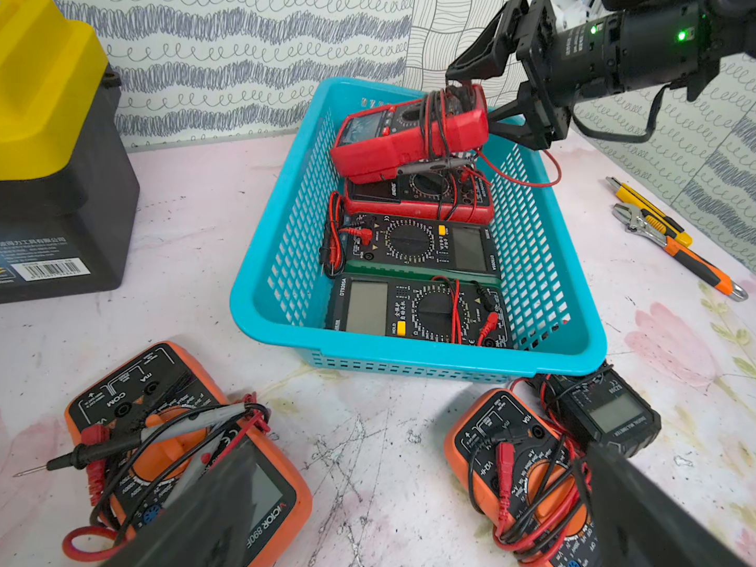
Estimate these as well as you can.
1. which is further from the gripper's fingertips, the turquoise basket at pixel 280,295 or the red multimeter at pixel 381,137? give the object's name.
red multimeter
2. Across the image, toward the turquoise basket at pixel 280,295, which way does the orange multimeter at pixel 110,404 need to go? Left or right?
right
3. To be at the red multimeter at pixel 381,137, must the orange multimeter at pixel 110,404 go farther from the camera or closer to it?
farther
4. For the orange multimeter at pixel 110,404 to reach the turquoise basket at pixel 280,295, which vertical direction in the image does it need to move?
up
